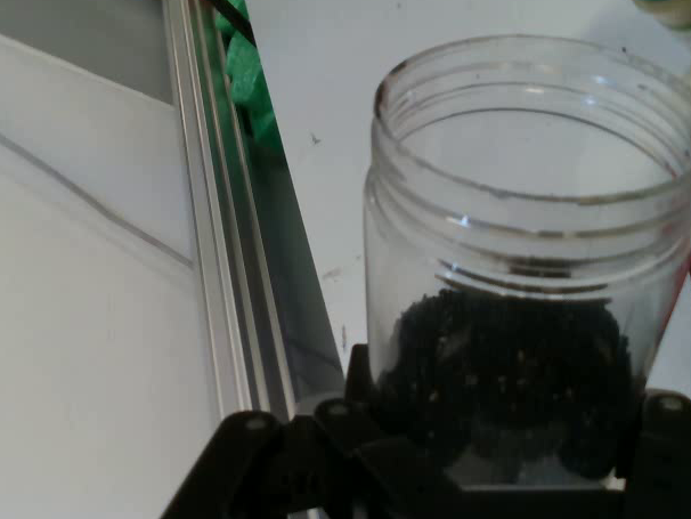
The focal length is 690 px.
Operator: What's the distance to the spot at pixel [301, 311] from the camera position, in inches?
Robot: Depth: 32.3 inches.
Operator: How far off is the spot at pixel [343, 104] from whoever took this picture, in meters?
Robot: 0.565 meters or so.
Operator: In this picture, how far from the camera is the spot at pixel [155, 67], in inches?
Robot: Roughly 36.8 inches from the viewpoint.
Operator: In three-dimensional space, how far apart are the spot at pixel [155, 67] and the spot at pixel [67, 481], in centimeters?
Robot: Roughly 58.6 centimeters in a straight line.
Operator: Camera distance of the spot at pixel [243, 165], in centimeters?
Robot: That's 79.5 centimeters.
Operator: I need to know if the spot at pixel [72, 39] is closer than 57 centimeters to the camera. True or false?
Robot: false
